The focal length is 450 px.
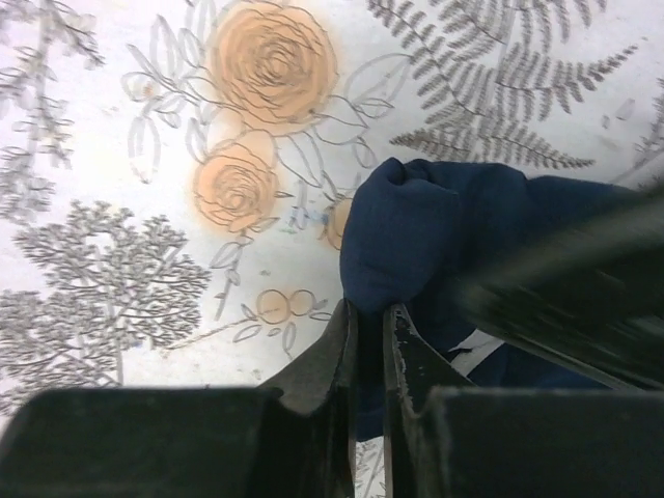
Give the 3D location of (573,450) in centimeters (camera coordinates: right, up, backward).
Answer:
(1.7, -1.4, -2.9)

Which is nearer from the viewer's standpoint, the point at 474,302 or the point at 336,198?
the point at 474,302

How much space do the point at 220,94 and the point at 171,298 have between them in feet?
0.23

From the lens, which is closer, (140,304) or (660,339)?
(660,339)

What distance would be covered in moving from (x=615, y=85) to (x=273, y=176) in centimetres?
13.0

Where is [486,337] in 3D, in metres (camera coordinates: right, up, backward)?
(0.057, -0.033, -0.160)

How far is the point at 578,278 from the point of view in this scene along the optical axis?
0.11 metres

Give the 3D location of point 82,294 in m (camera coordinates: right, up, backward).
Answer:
(-0.082, -0.015, -0.155)

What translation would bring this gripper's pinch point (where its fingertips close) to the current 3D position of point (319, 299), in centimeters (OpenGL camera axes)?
(-1.8, 0.2, -1.4)

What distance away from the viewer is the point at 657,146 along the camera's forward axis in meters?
0.16

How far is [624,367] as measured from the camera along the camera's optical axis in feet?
0.35

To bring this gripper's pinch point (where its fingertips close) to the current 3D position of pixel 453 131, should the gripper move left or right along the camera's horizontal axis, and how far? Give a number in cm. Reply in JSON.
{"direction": "right", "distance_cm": 3.0}

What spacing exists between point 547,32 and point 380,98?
2.53 inches

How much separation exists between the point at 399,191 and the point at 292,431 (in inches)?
3.74

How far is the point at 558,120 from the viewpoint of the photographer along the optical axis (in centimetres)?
15.7

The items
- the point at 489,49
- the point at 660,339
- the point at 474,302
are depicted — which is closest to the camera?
the point at 660,339

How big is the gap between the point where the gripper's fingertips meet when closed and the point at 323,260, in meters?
0.03

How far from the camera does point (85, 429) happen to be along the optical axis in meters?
0.03

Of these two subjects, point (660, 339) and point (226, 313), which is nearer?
point (660, 339)

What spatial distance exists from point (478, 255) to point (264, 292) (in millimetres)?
75

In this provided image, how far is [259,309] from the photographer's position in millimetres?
161

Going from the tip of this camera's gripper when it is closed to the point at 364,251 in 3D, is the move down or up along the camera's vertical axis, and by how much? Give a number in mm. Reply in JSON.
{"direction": "up", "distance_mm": 19}

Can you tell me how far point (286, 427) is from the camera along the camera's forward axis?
4.1 centimetres

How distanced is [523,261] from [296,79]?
0.09m

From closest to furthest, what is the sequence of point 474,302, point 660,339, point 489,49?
1. point 660,339
2. point 474,302
3. point 489,49

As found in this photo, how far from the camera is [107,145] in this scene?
0.482 ft

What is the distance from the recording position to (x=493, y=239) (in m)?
0.15
